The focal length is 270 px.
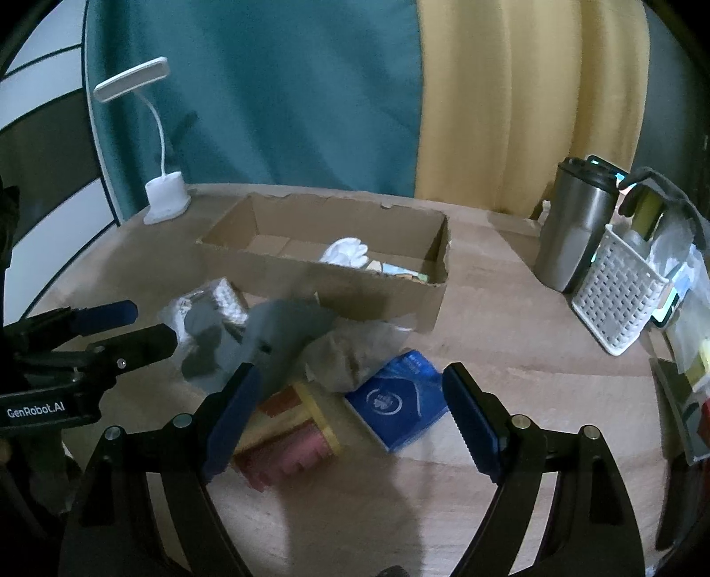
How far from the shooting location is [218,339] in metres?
0.202

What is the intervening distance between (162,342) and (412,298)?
18.1cm

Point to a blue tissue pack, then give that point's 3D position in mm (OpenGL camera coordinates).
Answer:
(400, 404), at (33, -81, -175)

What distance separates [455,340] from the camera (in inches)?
9.44

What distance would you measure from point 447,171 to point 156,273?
19.64 inches

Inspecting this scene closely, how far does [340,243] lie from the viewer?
0.302 m

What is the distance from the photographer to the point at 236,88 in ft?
1.231

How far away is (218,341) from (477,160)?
0.455 meters

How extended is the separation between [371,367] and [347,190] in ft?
1.348

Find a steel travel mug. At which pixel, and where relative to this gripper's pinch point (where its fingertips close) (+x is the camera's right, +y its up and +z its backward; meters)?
(573, 231), offset (0.251, 0.101, -0.102)

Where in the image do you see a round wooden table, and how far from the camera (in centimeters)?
(510, 320), 25.4 centimeters

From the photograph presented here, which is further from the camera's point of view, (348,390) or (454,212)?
(454,212)

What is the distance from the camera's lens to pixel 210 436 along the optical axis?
0.203 feet

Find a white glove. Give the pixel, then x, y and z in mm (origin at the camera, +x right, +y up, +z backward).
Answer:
(346, 253), at (-6, 36, -281)

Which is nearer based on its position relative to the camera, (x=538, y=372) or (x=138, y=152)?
(x=538, y=372)

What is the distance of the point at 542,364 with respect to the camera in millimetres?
209

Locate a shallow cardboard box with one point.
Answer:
(337, 289)

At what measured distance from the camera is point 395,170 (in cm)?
46.1

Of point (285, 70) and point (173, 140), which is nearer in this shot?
point (285, 70)

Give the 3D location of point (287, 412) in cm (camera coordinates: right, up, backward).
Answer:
(-3.7, -7.0, -13.9)

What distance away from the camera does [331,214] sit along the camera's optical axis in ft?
1.056

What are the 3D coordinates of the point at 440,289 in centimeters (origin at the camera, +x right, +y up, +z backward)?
(6.9, -0.1, -20.6)

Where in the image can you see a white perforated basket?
[617, 298]
